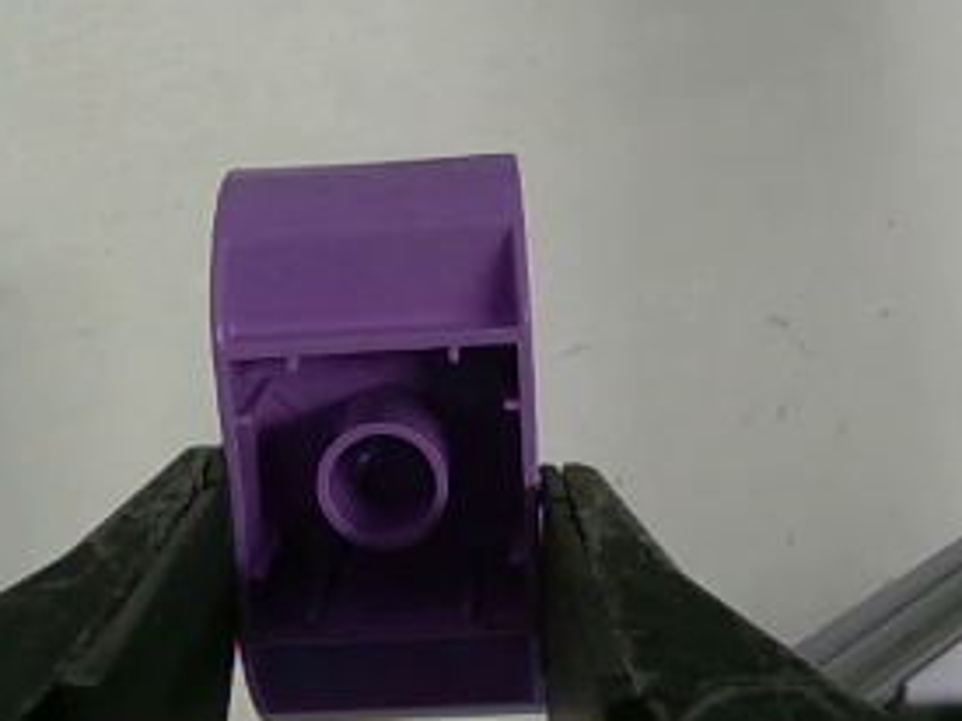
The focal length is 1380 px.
Q: What is the length of the purple lego located at column 372, row 285 at its widest or tallest, whichever is longer? A rough figure will do.
A: ~6cm
Q: Estimate the purple lego located at column 372, row 285's real width, not how big it looks in the image. A rough figure will do.
A: ~3cm
